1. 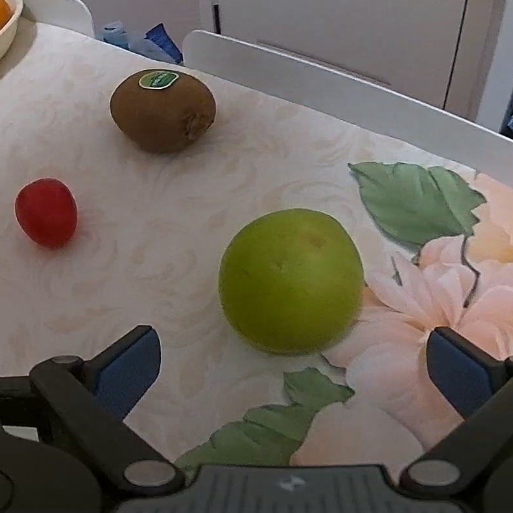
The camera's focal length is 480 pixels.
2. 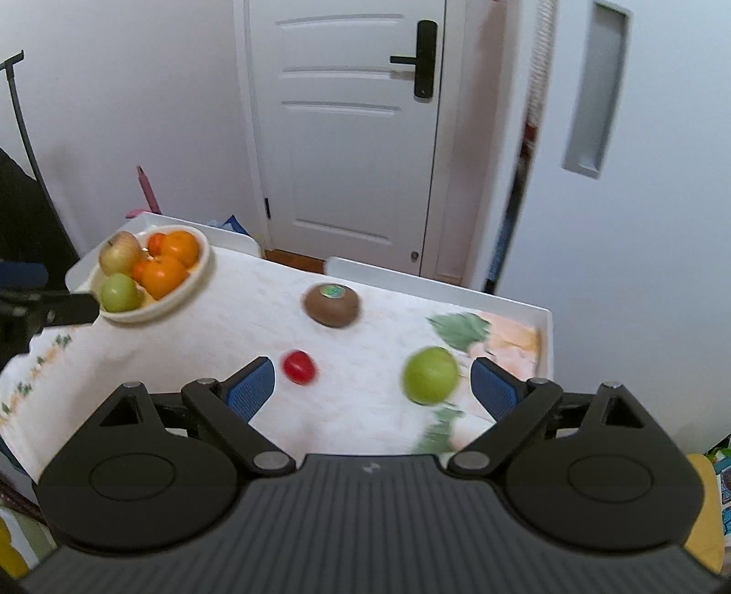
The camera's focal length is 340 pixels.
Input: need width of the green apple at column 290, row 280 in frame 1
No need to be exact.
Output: About 53 millimeters, judging by the image.
